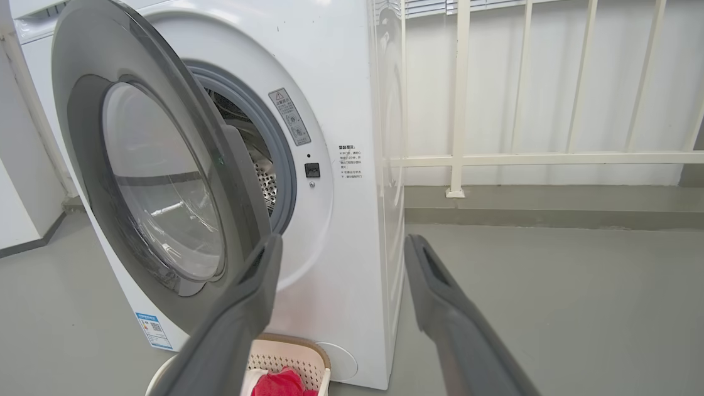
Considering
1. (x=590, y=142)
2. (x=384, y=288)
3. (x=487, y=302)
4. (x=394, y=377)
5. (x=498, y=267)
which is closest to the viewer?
(x=384, y=288)

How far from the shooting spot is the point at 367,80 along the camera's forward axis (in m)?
0.376

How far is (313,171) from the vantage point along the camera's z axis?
45.6 cm

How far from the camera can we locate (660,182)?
48.59 inches

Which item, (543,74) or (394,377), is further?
(543,74)

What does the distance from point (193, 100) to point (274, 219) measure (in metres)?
0.273

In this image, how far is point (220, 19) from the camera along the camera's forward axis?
1.227 ft

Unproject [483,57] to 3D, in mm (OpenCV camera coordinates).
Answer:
(474, -514, 1135)

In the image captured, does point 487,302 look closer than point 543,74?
Yes

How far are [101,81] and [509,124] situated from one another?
4.132 feet

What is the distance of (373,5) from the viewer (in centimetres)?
36.3

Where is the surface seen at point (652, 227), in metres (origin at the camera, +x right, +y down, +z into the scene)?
(1.083, 0.107, 1.144)

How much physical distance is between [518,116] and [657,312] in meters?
0.710

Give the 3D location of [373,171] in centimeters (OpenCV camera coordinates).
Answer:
(2.7, -3.6, 42.0)

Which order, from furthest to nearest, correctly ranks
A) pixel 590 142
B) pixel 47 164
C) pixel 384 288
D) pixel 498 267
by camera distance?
pixel 47 164, pixel 590 142, pixel 498 267, pixel 384 288

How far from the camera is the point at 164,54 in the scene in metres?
0.256

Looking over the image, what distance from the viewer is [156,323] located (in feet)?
2.221

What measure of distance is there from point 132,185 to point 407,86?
1.010m

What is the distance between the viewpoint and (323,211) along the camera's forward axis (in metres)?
0.478

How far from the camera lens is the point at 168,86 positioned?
26.2 cm

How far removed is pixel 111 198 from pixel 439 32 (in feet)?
3.739

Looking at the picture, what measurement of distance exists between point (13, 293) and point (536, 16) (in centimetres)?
218.2

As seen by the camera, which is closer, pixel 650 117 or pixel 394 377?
pixel 394 377
